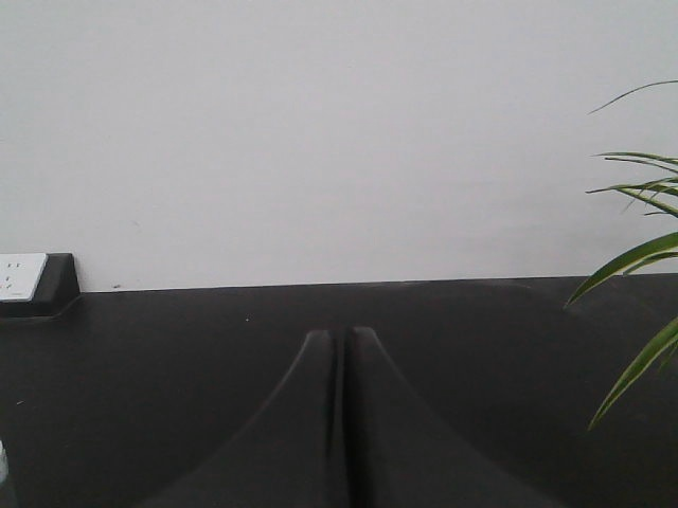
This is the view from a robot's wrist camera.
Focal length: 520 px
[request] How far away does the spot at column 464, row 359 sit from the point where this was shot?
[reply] From the viewpoint of this photo, the spot at column 464, row 359 is 0.65 m away.
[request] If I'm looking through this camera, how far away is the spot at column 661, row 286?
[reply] The camera's distance to the spot at column 661, row 286 comes out to 0.88 m.
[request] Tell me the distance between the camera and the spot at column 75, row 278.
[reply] From the lens, the spot at column 75, row 278 is about 0.84 m away.
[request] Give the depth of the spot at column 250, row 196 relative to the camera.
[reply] The camera sees the spot at column 250, row 196 at a depth of 0.82 m.
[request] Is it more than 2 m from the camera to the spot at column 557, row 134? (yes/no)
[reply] No.
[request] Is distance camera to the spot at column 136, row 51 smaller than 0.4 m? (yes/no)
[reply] No.
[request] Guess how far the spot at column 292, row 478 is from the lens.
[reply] The image puts the spot at column 292, row 478 at a depth of 0.07 m.
